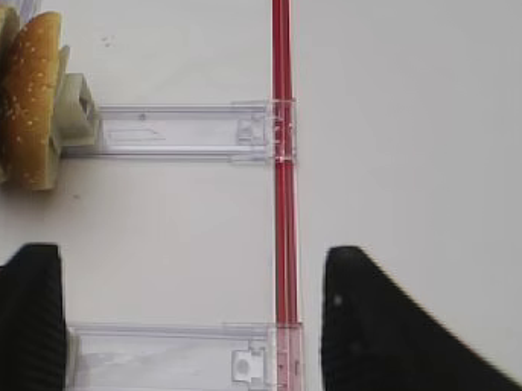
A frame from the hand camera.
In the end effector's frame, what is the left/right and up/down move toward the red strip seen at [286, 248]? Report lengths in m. 0.047m right, 0.130m down
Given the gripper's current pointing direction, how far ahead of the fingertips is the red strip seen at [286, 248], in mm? 213mm
